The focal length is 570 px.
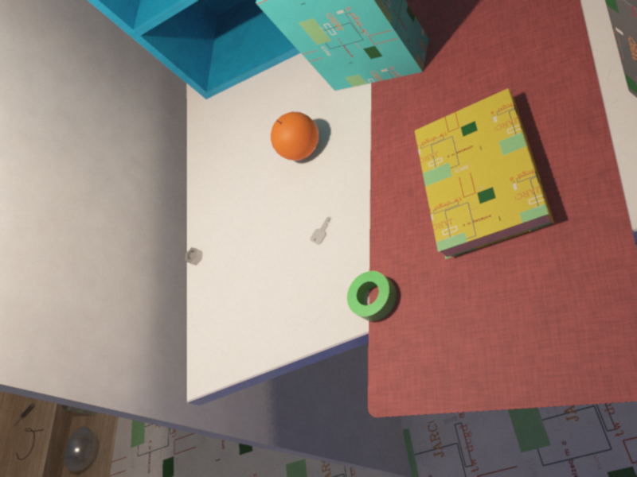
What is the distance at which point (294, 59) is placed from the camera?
1.03m

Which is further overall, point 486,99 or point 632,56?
point 486,99

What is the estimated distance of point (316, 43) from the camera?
0.83 metres

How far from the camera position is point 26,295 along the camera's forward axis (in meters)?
0.75

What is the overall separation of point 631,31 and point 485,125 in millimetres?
203

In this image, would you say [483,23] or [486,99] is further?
[483,23]

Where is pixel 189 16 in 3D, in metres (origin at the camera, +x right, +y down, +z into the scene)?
(-0.256, -0.443, 1.141)

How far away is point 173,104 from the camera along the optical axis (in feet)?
4.11

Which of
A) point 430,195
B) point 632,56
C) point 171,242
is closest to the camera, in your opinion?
point 632,56

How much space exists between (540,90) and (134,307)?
0.67 m

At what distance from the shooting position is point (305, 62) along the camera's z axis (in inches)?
39.86

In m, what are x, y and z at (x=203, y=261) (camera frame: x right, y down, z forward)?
(-0.190, 0.037, 0.945)

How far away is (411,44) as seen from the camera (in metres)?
0.81

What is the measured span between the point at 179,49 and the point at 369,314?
678mm

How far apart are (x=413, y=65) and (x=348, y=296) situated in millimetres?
357

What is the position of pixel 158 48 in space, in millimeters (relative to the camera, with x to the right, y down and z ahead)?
(-290, -344, 1035)

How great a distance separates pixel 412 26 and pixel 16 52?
0.62 m

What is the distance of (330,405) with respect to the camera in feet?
4.25

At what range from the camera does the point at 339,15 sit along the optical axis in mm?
772

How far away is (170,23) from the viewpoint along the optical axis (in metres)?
1.08

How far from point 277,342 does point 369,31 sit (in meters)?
0.45

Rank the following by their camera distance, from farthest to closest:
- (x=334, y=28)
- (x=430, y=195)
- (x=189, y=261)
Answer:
(x=189, y=261) > (x=334, y=28) > (x=430, y=195)

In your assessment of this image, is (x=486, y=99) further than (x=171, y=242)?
No
